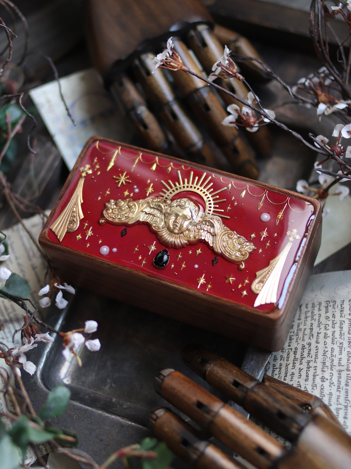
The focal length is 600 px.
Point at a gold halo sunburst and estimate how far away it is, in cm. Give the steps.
Location: (196, 189)
Edges: (161, 180), (224, 201)
Size in pixels = sqrt((224 - 161)^2 + (201 - 180)^2) = 66 px
Physical size ≈ 3.4 cm
Depth = focal length * physical size / size in pixels = 600 * 3.4 / 66 = 30.9 cm
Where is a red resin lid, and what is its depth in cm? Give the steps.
Location: (196, 256)
Edges: (67, 188), (299, 254)
Size in pixels = sqrt((299 - 67)^2 + (254 - 188)^2) = 241 px
Physical size ≈ 12.1 cm
Depth = focal length * physical size / size in pixels = 600 * 12.1 / 241 = 30.1 cm
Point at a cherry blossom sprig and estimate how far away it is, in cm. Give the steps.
Location: (246, 115)
Edges: (223, 120), (275, 115)
Size in pixels = sqrt((275 - 223)^2 + (120 - 115)^2) = 52 px
Physical size ≈ 2.8 cm
Depth = focal length * physical size / size in pixels = 600 * 2.8 / 52 = 32.3 cm
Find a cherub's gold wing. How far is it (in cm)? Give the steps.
Location: (134, 212)
Edges: (102, 212), (164, 212)
Size in pixels = 164 - 102 = 62 px
Physical size ≈ 3.2 cm
Depth = focal length * physical size / size in pixels = 600 * 3.2 / 62 = 31.0 cm
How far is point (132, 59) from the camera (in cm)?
34.5
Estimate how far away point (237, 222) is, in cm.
29.7
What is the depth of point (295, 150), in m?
0.370
